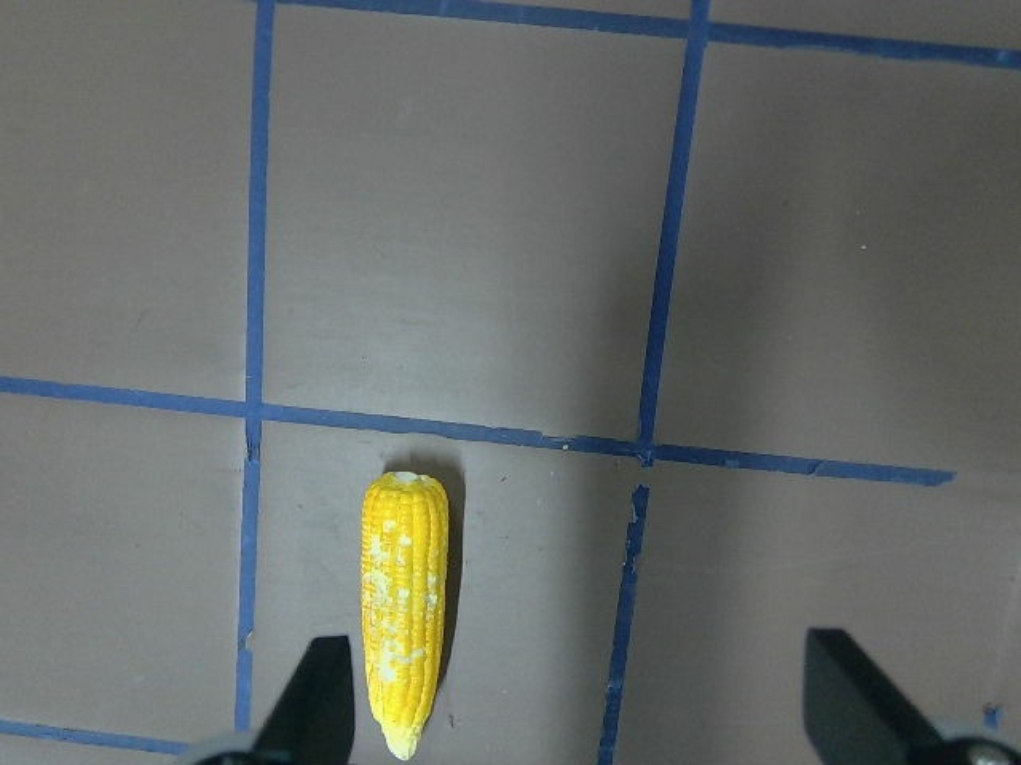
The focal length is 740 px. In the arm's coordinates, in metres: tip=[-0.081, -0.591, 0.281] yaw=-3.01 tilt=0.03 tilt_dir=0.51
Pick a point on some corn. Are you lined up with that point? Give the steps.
Corn: at (406, 518)
Where the gripper would land: (554, 420)
Error right in the picture ≈ -0.084 m
Error up in the picture ≈ -0.045 m
Picture right, in the arm's axes = (cos(yaw), sin(yaw)) = (cos(-3.01), sin(-3.01)) = (-0.991, -0.131)
Picture up, in the arm's axes = (-sin(yaw), cos(yaw)) = (0.131, -0.991)
Move = error right × picture right + error up × picture up = -0.084 × (-0.991, -0.131) + (-0.045) × (0.131, -0.991) = (0.077, 0.056) m
Target = tip + move = (-0.081, -0.591) + (0.077, 0.056) = (-0.004, -0.535) m
Length of the move = √(0.077² + 0.056²) = 0.095 m
Lined up (within 0.02 m)? 0.095 ≥ 0.02, so no
